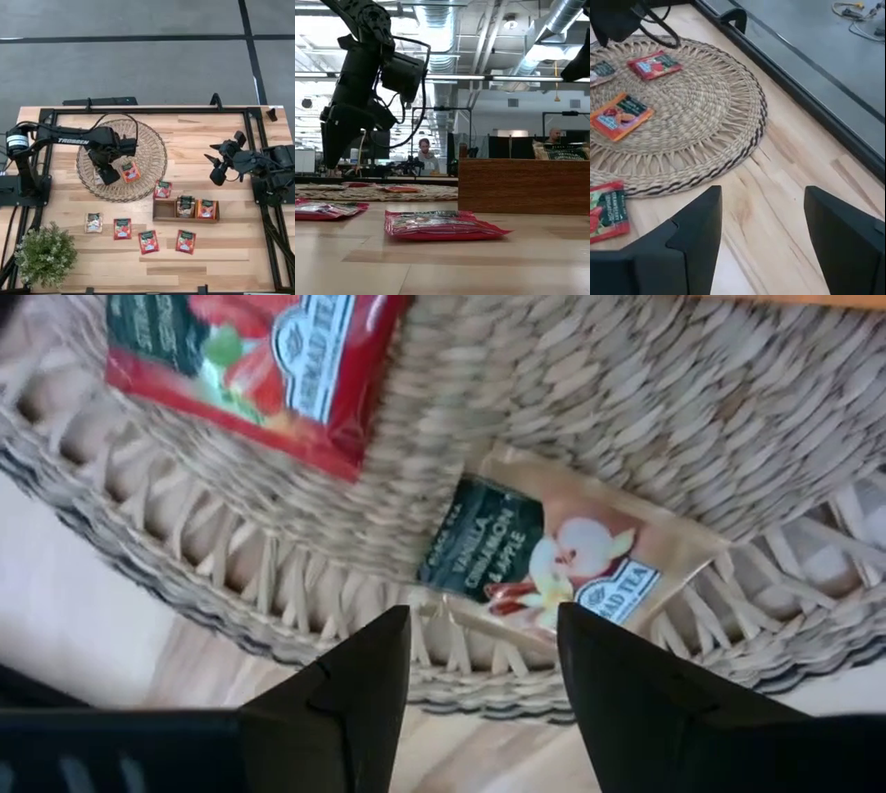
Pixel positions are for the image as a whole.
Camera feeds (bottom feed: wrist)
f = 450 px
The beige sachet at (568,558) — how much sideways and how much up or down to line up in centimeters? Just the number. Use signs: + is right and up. [2.6, 0.7]
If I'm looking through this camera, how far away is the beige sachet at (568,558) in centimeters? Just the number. 13.2
